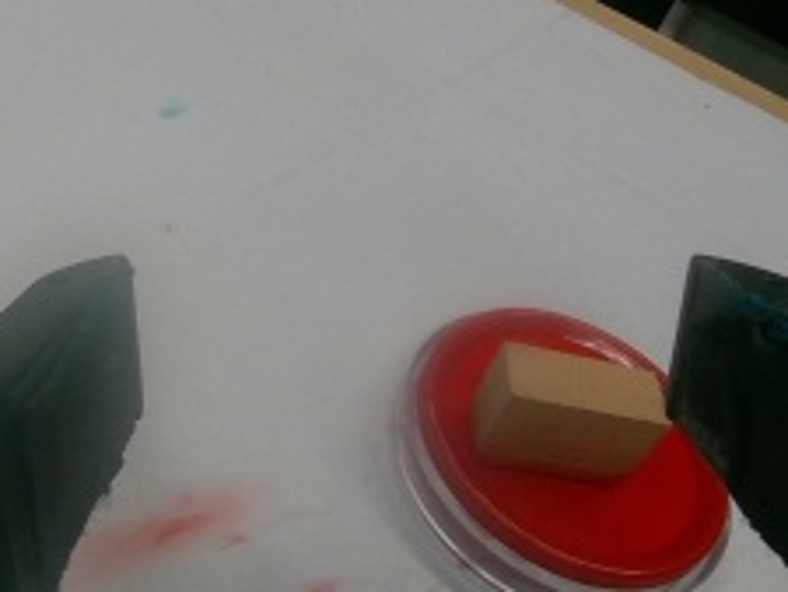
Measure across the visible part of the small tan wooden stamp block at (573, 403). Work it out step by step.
True size ≈ 2.6 cm
Opposite edges: (560, 474), (583, 357)
Size in pixels = sqrt((583 - 560)^2 + (474 - 357)^2) = 119 px
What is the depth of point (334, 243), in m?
0.23
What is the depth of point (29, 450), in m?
0.07
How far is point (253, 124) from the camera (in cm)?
26.1
